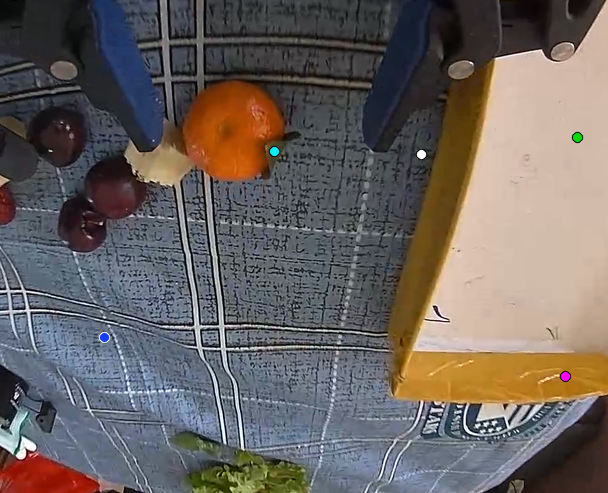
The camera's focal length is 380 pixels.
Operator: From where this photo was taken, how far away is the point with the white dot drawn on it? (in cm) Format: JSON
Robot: {"result_cm": 15.2}
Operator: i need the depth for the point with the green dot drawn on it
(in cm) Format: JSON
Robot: {"result_cm": 13.5}
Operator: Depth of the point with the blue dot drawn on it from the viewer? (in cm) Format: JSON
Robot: {"result_cm": 23.6}
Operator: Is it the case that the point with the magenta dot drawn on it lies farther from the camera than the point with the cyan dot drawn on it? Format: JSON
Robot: {"result": true}
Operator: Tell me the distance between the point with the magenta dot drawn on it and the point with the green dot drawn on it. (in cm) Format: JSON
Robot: {"result_cm": 15.8}
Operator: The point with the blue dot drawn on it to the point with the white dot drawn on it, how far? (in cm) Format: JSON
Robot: {"result_cm": 23.4}
